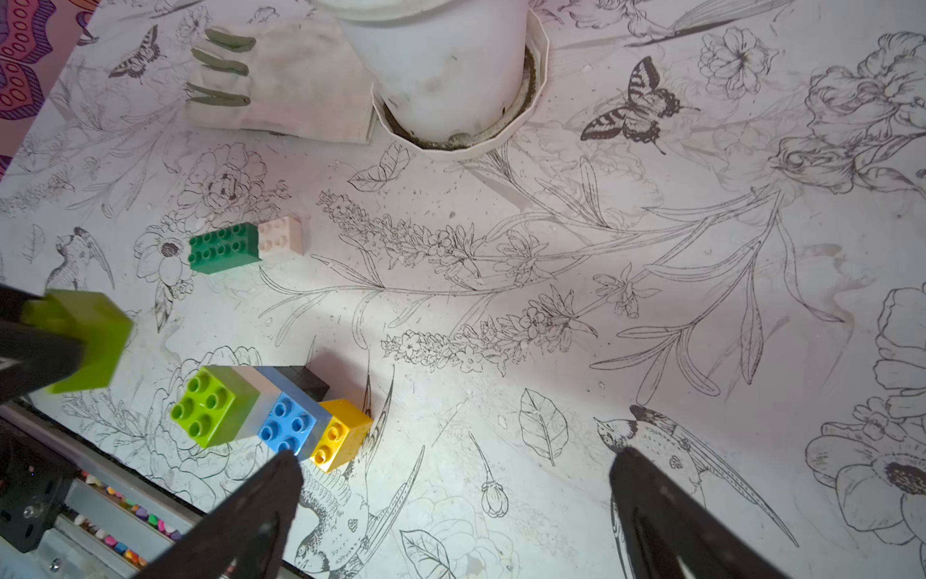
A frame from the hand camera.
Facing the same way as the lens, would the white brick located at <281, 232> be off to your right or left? Left
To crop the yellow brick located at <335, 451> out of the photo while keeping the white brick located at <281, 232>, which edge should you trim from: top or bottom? Bottom
